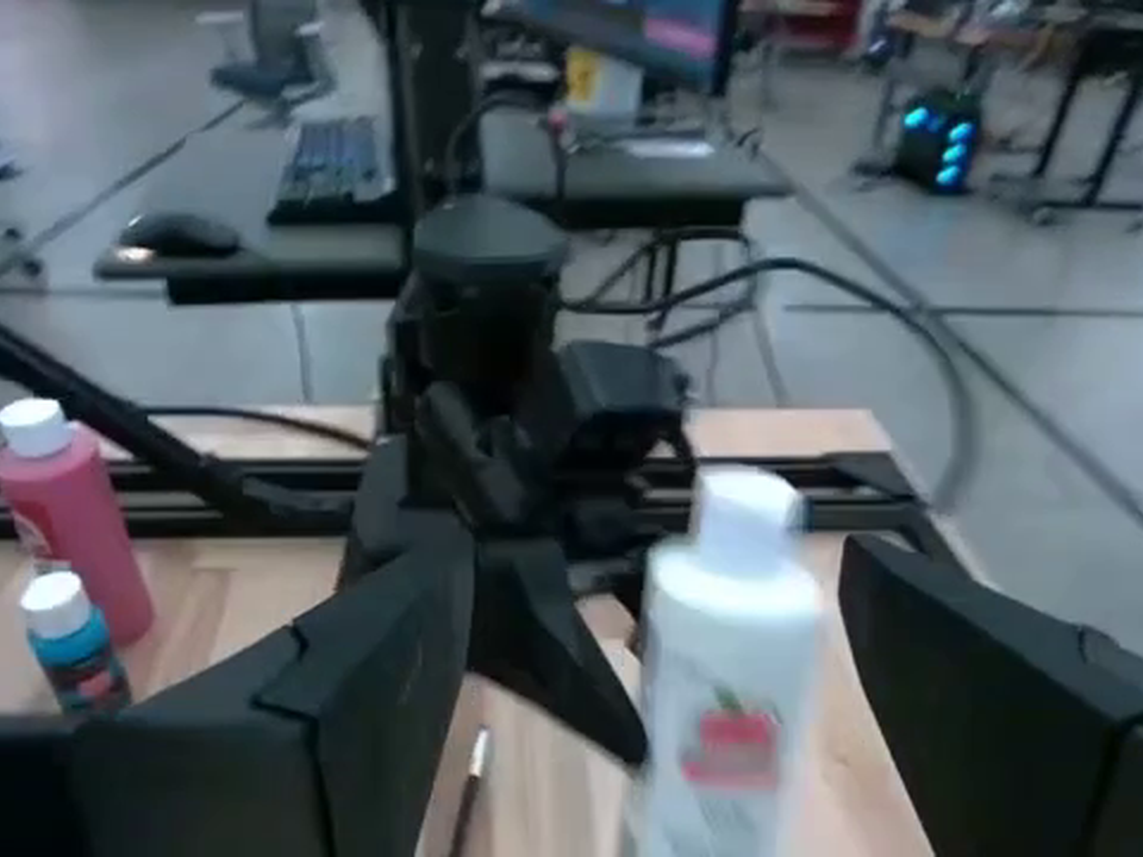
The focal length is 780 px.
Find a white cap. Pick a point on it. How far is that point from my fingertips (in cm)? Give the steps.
Where the fingertips would meet: pixel (663, 564), depth: about 10.9 cm
White cap: pixel (32, 420), depth: about 40.3 cm
Forward = object depth - fingertip depth = 40.3 - 10.9 = 29.4 cm
Right of the fingertips: about -30.2 cm
Down from the fingertips: about -2.5 cm
Distance = sqrt(forward^2 + right^2 + down^2) = sqrt(29.4^2 + (-30.2)^2 + (-2.5)^2) = 42.2 cm
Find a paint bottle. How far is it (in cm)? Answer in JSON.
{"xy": [48, 463], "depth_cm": 41.0}
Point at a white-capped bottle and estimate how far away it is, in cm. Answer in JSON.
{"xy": [736, 598], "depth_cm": 22.7}
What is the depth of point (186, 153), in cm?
110.6
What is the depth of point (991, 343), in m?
2.949
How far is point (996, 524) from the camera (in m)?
2.037
